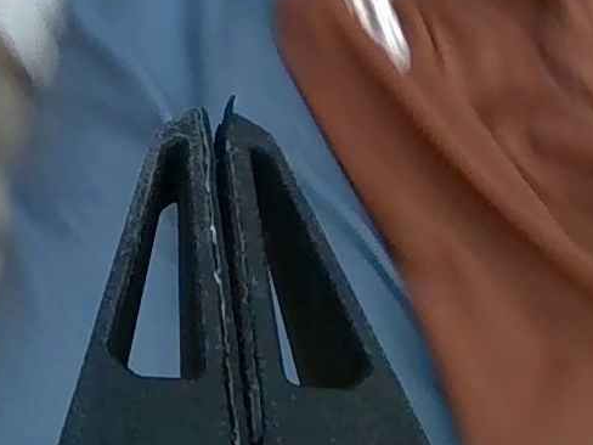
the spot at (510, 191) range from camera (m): 0.54
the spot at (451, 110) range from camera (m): 0.57
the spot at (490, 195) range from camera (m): 0.52
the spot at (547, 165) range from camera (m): 0.59
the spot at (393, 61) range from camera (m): 0.56
